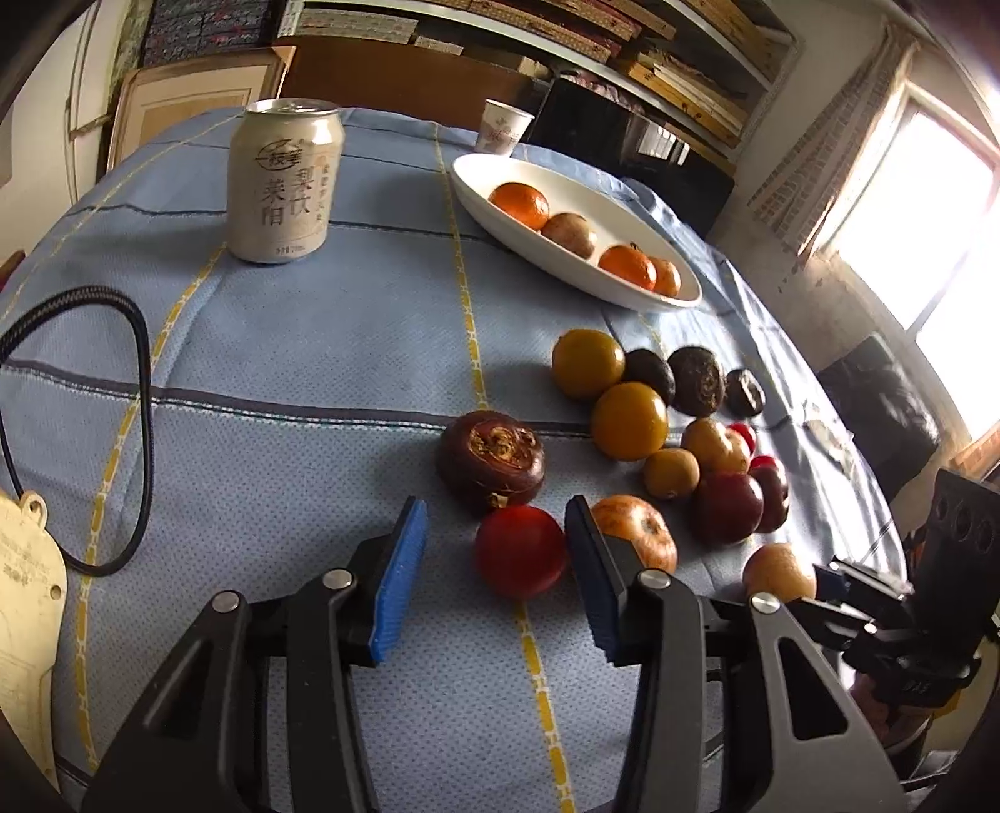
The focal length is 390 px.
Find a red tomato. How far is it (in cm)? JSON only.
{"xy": [520, 550], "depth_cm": 11.0}
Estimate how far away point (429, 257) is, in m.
0.23
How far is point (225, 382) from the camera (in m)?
0.13
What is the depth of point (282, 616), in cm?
6.7
